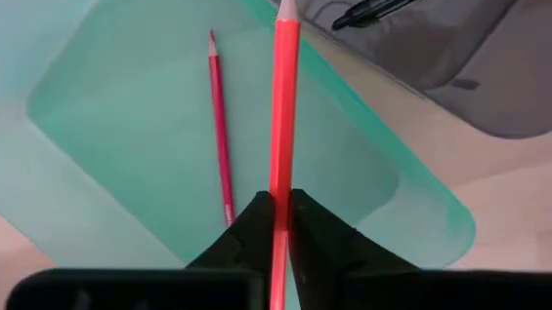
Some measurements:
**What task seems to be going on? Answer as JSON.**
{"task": "picking up or placing a pencil"}

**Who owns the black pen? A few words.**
Can't tell from the photo.

**How far does the darker red pencil at <219, 127> sit from the gripper fingertips?**
around 12.0 cm

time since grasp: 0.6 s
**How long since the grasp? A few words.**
0.6 s

**In camera terms, does the TCP go up or down to point at the orange-red pencil at <282, 108>?**
up

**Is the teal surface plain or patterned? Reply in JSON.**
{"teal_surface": "plain"}

